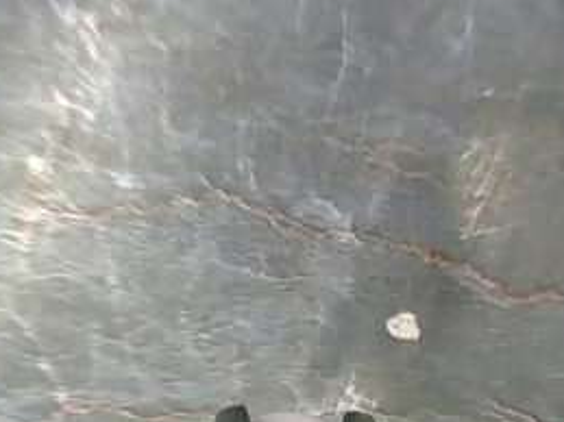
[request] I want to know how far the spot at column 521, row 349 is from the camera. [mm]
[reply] 178 mm.
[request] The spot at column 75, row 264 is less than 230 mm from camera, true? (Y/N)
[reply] Y.
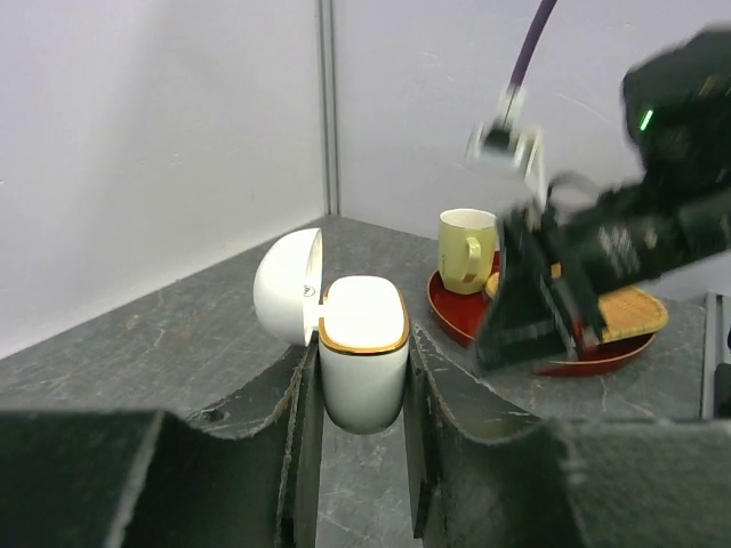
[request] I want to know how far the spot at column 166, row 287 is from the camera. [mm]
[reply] 700 mm.
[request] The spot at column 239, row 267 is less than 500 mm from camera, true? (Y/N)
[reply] N.
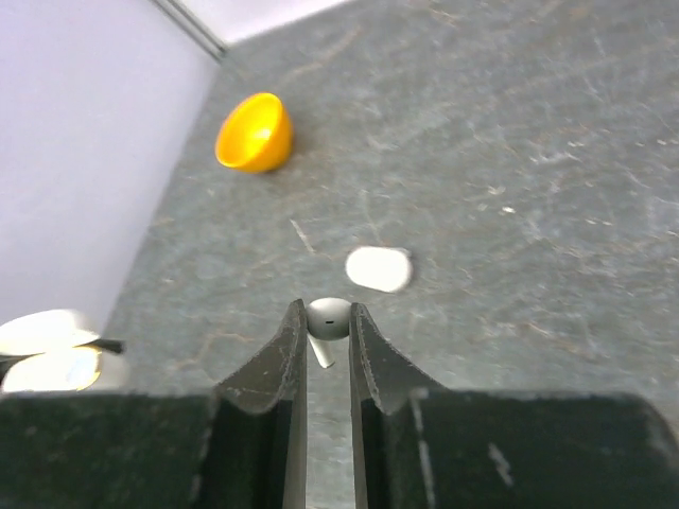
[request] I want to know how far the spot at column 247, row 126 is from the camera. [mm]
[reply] 578 mm.
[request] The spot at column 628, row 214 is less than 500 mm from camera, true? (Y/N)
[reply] Y.
